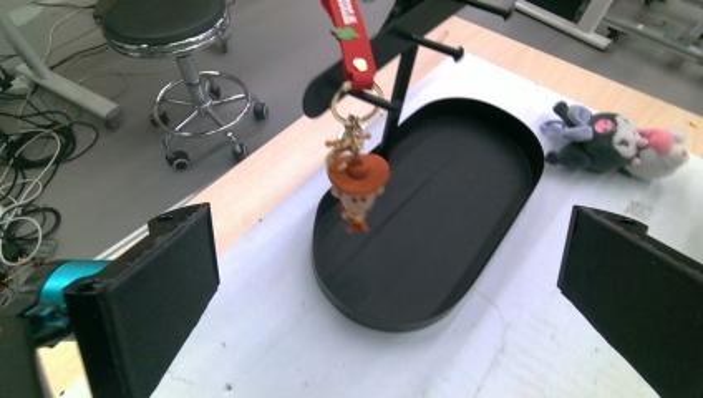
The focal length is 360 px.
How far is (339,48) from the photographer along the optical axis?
5.354ft

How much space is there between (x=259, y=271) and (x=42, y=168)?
1.256 metres

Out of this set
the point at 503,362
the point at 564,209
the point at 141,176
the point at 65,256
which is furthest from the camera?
the point at 141,176

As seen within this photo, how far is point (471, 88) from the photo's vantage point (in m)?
0.491

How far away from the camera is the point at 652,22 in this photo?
177.4 centimetres

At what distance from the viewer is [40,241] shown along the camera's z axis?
1.004 meters

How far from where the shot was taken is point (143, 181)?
1161mm

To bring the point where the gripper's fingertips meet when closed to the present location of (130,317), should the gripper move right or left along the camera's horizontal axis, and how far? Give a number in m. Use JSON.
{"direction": "left", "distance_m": 0.046}

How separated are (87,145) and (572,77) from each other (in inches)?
56.25

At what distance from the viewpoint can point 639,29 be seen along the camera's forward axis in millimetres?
1693

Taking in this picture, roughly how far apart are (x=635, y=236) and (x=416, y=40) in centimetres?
20.3

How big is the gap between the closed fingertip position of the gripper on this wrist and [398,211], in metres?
0.259

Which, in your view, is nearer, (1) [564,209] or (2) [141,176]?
(1) [564,209]

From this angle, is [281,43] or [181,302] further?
[281,43]

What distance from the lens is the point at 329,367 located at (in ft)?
0.930

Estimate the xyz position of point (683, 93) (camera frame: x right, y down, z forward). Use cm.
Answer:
(146.7, -46.7, 158.0)

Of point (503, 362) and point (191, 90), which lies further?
point (191, 90)

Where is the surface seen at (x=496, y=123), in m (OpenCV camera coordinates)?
(0.174, -0.091, 0.432)

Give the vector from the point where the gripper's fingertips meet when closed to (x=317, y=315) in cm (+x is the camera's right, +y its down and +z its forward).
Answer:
(-3.9, 9.2, 19.3)

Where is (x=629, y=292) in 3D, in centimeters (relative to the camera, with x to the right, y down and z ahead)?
(5.8, 2.0, 7.5)

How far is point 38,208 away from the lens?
3.524 ft

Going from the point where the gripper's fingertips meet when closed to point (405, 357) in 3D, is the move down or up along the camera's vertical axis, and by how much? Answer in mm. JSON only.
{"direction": "down", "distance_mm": 120}

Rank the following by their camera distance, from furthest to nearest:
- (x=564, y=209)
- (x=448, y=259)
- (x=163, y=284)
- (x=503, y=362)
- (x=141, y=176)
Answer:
(x=141, y=176), (x=564, y=209), (x=448, y=259), (x=503, y=362), (x=163, y=284)

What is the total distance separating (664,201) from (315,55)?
1457mm

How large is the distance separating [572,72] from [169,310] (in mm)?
651

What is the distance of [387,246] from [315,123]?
204 millimetres

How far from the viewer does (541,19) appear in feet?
6.101
